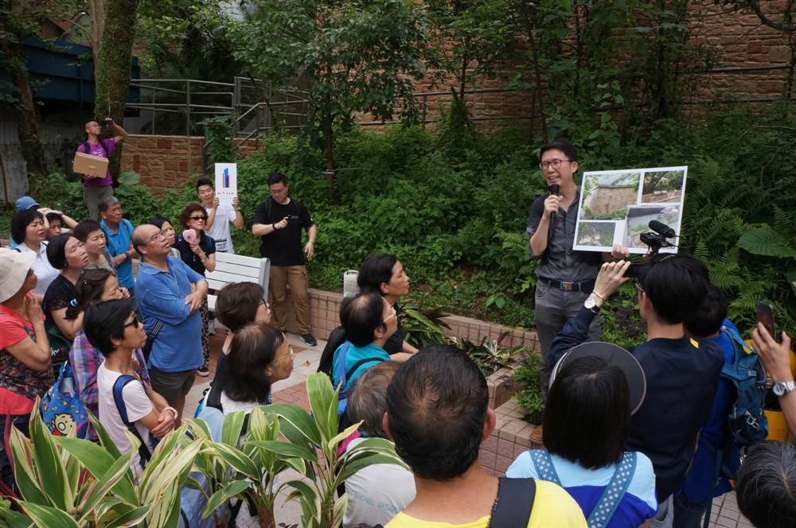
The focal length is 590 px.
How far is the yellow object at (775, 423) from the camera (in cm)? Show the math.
Edges: (775, 410), (778, 440)
Physical size ≈ 15.6 cm
Apparent size = √((778 - 775)² + (440 - 410)²) = 30 px
Distance = focal length · physical size / apparent size = 590 · 15.6 / 30 = 306.8 cm
